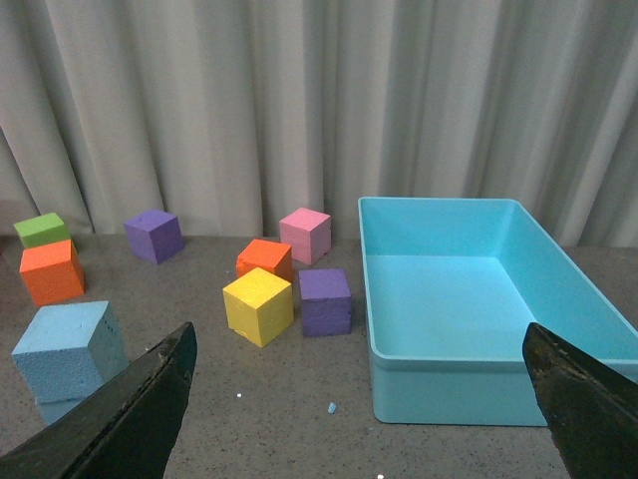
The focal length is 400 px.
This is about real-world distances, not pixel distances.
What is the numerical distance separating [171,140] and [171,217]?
125mm

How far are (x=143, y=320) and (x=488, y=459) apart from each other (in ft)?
1.399

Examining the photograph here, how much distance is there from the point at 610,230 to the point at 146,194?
811 millimetres

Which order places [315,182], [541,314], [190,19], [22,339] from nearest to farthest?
[22,339]
[541,314]
[190,19]
[315,182]

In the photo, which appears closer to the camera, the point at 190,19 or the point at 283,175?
the point at 190,19

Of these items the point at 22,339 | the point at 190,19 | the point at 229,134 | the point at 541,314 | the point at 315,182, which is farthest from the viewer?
the point at 315,182

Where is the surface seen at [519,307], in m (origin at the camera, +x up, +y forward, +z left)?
(-0.085, 0.531, -0.269)

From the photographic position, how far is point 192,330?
98 millimetres

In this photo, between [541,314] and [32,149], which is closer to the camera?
[541,314]

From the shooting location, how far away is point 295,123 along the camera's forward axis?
612mm

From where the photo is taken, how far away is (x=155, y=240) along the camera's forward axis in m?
0.617

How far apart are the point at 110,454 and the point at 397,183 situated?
0.660 m

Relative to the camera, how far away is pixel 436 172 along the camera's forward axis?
67.7cm

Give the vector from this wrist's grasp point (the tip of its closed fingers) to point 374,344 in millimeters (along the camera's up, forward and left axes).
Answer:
(-63, 236, -39)

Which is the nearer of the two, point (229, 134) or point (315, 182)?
point (229, 134)

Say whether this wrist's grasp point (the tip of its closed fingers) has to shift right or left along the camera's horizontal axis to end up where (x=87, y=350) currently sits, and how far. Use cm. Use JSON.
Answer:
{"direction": "left", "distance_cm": 20.0}

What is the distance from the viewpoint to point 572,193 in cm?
66.3

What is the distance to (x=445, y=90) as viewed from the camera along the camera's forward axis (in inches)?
24.21

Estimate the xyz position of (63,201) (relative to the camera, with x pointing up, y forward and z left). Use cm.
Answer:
(7.4, 67.8, 44.1)

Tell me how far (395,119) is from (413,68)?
3.11 inches

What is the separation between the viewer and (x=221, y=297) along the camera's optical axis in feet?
1.824

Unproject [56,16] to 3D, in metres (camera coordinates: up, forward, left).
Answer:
(0.300, 0.519, 0.347)

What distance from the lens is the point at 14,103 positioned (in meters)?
0.587

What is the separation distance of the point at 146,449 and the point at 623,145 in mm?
787

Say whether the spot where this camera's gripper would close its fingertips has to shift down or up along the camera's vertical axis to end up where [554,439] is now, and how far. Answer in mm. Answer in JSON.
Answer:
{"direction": "down", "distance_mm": 21}

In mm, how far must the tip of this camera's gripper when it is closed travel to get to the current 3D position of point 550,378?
46

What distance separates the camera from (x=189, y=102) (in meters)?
0.600
